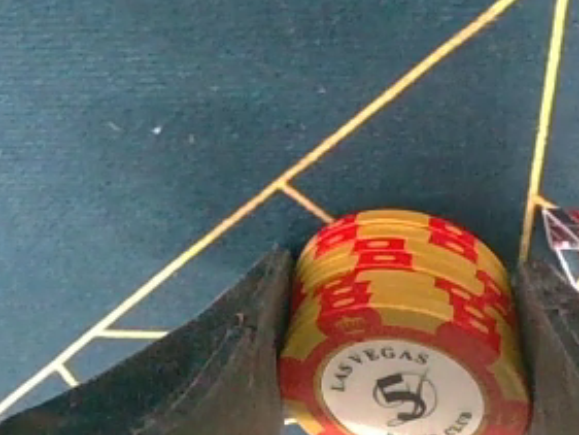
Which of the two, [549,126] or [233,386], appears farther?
[549,126]

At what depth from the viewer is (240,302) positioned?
0.122 meters

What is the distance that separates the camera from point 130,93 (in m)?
0.133

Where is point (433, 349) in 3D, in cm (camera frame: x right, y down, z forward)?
(2.2, 2.0, 12.2)

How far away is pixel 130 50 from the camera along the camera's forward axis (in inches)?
5.04

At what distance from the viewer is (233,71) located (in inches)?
5.04

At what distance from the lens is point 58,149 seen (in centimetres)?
14.3

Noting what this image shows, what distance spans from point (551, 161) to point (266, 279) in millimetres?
51

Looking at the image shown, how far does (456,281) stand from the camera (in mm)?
125

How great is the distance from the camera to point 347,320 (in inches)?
4.86

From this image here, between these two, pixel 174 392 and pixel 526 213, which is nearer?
pixel 174 392

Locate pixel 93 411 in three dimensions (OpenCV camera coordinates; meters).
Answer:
(-0.019, 0.019, 0.083)

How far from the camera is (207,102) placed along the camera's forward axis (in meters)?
0.132

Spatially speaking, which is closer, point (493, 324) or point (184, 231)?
point (493, 324)

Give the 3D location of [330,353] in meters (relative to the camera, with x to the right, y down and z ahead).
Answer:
(0.007, 0.021, 0.127)

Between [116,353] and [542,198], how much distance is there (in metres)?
0.094

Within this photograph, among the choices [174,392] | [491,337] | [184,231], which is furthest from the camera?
[184,231]

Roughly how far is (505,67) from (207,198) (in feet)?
0.188

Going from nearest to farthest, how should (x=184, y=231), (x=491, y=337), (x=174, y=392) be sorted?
1. (x=174, y=392)
2. (x=491, y=337)
3. (x=184, y=231)

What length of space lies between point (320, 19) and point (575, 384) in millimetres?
63

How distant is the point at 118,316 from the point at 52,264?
1.7 centimetres

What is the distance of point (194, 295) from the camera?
163 mm
